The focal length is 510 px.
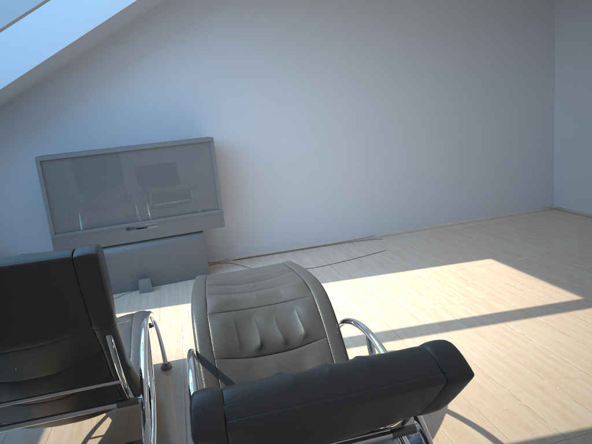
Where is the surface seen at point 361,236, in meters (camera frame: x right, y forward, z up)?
(0.80, 6.30, -0.17)

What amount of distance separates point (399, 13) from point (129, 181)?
11.7ft

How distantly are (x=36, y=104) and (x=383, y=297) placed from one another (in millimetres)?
3936

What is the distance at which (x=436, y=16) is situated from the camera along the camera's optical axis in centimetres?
600

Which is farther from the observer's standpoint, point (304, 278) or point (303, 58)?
point (303, 58)

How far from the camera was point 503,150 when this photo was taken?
6529mm

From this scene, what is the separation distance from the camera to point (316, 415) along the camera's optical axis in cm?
127

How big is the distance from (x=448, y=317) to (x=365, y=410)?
2.70 m

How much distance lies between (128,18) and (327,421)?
15.9 ft

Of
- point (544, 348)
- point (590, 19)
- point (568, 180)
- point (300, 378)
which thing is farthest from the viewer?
point (568, 180)

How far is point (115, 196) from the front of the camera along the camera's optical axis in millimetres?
5086

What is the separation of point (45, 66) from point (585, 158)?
19.8 ft

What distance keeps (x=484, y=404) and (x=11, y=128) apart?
499cm

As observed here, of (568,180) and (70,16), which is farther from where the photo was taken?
(568,180)

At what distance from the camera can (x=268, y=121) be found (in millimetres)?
5779

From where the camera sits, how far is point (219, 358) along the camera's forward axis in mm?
2415

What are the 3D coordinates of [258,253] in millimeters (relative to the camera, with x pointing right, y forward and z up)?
(-446, 6034, -371)

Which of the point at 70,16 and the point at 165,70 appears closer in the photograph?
the point at 70,16

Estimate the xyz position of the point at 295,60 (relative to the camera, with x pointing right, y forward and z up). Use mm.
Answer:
(-10, 5722, 1804)

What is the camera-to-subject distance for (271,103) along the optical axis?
575cm

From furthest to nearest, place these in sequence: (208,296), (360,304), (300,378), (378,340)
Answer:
(360,304) > (208,296) > (378,340) > (300,378)

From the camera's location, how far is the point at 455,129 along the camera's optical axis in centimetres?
633

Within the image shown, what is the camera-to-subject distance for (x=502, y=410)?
267cm
